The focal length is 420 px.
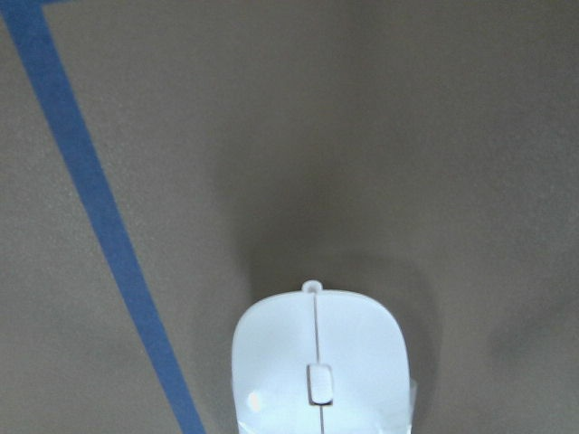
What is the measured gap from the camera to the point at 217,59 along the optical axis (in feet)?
0.356

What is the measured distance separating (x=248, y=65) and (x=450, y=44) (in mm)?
51

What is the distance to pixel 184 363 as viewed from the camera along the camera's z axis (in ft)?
0.551

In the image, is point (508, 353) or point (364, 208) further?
point (508, 353)

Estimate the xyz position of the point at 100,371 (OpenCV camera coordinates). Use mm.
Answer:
(-76, 62, 169)

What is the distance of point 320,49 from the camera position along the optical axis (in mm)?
107

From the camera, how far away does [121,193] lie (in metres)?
0.129

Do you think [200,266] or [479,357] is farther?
[479,357]

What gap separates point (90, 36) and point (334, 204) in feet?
0.264

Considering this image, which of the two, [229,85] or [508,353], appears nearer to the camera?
[229,85]

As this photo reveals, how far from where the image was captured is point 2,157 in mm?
124

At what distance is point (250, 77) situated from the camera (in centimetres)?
11.1

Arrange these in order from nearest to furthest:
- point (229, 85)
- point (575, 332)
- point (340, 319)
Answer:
point (229, 85) → point (340, 319) → point (575, 332)

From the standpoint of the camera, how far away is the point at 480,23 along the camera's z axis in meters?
0.103

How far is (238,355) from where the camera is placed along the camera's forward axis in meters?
0.139

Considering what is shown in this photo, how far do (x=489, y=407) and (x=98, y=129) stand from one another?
185 mm

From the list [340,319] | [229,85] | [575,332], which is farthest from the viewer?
[575,332]

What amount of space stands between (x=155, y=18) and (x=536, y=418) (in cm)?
21.1

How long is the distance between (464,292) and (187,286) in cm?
9.7

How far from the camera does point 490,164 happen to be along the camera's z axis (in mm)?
122

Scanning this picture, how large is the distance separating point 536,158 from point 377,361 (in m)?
0.078

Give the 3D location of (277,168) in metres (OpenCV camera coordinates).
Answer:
(-0.004, -0.015, 0.124)

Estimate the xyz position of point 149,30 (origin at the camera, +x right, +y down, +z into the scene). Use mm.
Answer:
(-35, -47, 105)
